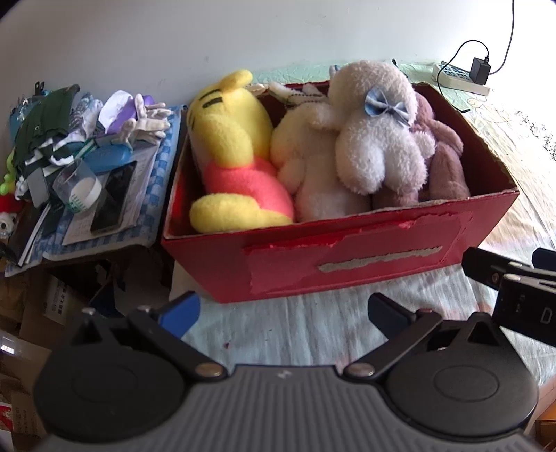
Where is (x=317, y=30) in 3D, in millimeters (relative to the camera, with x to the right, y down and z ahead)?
(76, -499, 498)

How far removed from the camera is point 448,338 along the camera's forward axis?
0.078 m

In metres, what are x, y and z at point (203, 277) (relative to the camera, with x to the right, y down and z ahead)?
(-0.069, 0.038, 0.204)

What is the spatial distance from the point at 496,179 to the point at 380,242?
134 mm

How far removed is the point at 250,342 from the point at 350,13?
2.325 feet

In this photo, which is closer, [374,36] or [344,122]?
[344,122]

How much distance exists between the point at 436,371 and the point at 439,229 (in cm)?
15.4

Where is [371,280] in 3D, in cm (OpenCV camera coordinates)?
(8.5, 4.9, 24.7)

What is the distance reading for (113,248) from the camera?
34.3 centimetres

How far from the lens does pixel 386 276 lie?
247 millimetres

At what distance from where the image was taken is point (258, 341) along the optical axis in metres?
0.237

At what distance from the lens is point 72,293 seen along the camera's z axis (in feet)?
2.788

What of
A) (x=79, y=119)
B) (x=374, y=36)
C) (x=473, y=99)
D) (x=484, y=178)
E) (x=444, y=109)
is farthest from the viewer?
(x=374, y=36)

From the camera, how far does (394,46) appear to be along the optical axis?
0.528 meters

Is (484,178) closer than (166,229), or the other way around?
(166,229)

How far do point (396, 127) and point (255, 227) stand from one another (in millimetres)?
121

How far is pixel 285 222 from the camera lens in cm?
17.4

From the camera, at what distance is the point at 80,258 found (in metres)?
0.351

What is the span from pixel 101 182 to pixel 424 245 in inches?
22.12

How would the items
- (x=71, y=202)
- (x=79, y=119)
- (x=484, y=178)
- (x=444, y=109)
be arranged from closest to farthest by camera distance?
1. (x=484, y=178)
2. (x=444, y=109)
3. (x=71, y=202)
4. (x=79, y=119)

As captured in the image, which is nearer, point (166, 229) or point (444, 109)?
point (166, 229)

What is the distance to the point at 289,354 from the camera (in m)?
0.227

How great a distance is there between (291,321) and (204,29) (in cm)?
65.3
